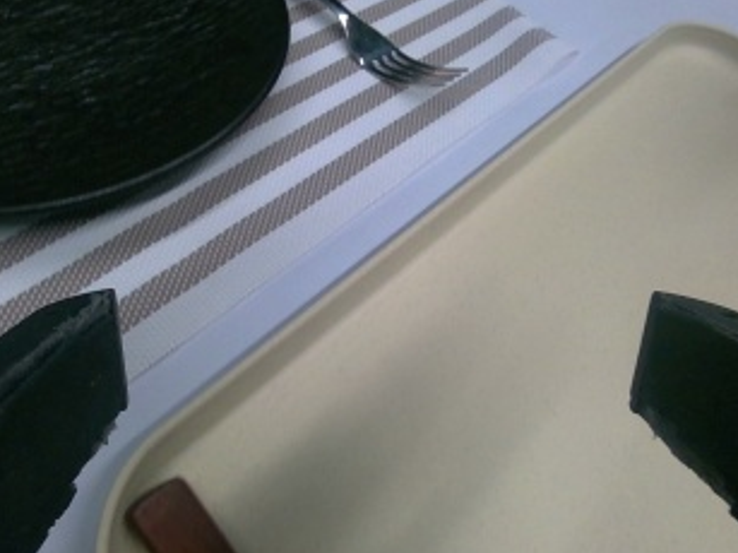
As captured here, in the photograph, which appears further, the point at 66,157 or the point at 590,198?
the point at 590,198

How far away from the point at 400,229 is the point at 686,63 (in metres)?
0.208

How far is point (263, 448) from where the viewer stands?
15.1 centimetres

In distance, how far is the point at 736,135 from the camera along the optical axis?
0.269 metres

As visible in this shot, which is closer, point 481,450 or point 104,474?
point 104,474

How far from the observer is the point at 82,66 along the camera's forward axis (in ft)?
0.680

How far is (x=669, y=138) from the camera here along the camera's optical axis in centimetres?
25.9

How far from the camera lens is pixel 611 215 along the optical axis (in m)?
0.225

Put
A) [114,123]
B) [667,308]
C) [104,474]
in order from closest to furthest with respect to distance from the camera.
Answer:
[667,308], [104,474], [114,123]

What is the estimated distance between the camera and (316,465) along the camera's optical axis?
15.2cm

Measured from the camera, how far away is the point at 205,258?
0.181 metres

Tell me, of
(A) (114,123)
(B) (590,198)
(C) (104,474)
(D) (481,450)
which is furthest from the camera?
(B) (590,198)

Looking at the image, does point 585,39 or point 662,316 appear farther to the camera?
point 585,39

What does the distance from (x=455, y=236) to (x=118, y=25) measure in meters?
0.175

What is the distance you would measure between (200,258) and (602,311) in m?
0.148

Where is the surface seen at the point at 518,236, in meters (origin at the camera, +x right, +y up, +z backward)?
(0.058, 0.016, -0.210)

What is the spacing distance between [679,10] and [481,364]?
0.939 feet

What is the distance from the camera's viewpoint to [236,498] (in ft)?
0.469

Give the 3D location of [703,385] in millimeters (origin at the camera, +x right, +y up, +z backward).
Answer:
(48, -16, -78)

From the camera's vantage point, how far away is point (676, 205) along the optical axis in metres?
0.236

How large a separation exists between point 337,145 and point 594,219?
0.365ft

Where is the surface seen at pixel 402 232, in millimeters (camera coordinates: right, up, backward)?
(13, 17, -204)

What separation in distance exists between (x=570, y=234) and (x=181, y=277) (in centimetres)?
15.2
